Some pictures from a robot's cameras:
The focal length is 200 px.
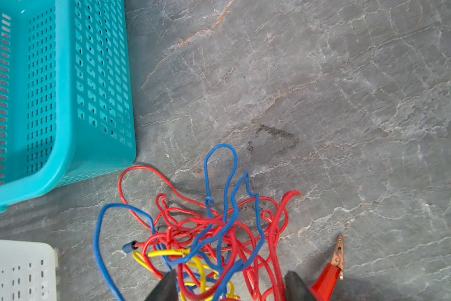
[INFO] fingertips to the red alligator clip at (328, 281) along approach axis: 40 millimetres
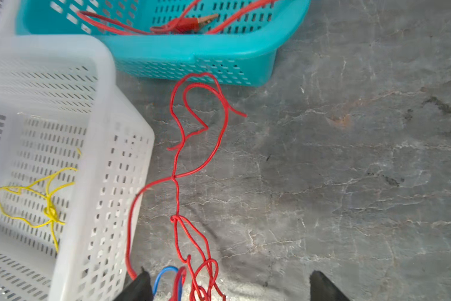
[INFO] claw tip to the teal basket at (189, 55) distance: 123 millimetres
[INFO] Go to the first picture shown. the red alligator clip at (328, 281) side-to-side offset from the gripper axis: Right by 79 millimetres
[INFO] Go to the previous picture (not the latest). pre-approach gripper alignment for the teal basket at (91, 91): Left by 112 millimetres; up by 68 millimetres
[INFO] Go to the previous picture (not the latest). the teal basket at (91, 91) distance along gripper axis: 111 millimetres
